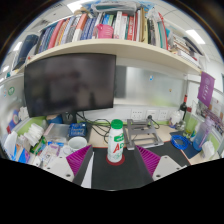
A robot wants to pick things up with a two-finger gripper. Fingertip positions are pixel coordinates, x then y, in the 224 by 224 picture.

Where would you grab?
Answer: [[105, 130], [127, 131]]

